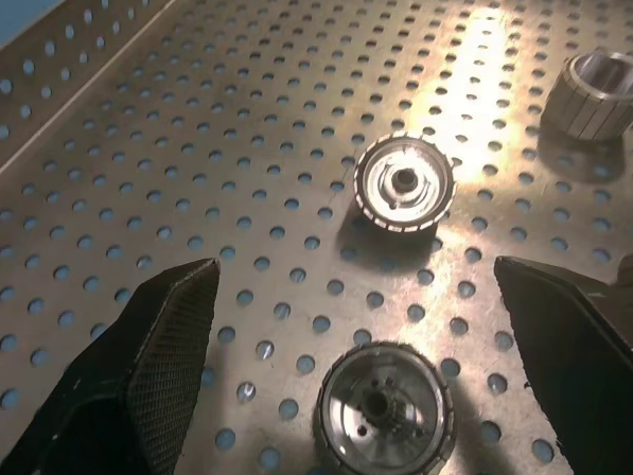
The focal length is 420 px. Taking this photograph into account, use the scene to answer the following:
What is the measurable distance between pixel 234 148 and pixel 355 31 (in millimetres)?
118

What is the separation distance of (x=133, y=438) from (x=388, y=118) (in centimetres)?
18.2

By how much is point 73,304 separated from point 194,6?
0.724 ft

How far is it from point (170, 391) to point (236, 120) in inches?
6.52

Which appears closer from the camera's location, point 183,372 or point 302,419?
point 183,372

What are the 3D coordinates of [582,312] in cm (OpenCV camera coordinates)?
(4.6, 1.3, 7.1)

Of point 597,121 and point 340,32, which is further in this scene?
point 340,32

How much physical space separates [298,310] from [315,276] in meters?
0.01

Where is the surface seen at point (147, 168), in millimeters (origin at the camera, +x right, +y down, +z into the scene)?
(-81, -33, 197)

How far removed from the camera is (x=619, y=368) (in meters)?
0.06

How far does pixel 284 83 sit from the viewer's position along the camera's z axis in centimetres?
22.7

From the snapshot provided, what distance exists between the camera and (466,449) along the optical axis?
125 millimetres

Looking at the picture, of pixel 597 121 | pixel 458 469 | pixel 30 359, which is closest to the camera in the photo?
pixel 458 469

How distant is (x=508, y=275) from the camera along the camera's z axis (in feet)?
0.33

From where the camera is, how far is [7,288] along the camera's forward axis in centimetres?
16.5

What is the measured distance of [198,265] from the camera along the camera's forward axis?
9.6cm

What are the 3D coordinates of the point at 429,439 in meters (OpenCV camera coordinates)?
(0.029, 0.051, 0.105)

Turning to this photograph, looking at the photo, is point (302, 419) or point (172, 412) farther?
point (302, 419)

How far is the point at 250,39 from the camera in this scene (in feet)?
0.83

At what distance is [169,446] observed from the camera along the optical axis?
71 mm

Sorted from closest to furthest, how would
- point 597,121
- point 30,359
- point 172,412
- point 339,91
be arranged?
point 172,412 < point 30,359 < point 597,121 < point 339,91

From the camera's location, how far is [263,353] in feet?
0.47

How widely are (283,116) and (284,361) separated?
126mm
